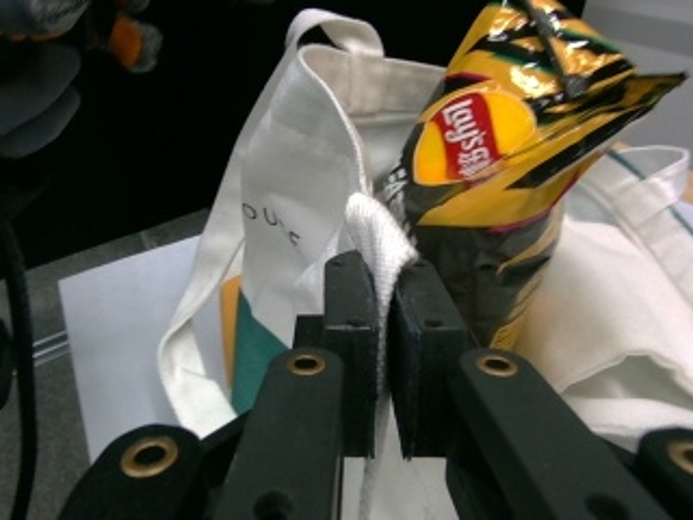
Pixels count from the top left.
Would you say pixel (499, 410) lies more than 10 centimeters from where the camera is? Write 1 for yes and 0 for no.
0
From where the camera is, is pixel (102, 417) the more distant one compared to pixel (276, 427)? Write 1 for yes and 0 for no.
1
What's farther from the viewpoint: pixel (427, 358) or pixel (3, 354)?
pixel (3, 354)
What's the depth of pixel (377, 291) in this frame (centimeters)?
9.4 centimeters
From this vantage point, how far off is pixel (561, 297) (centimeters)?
23.6 centimeters
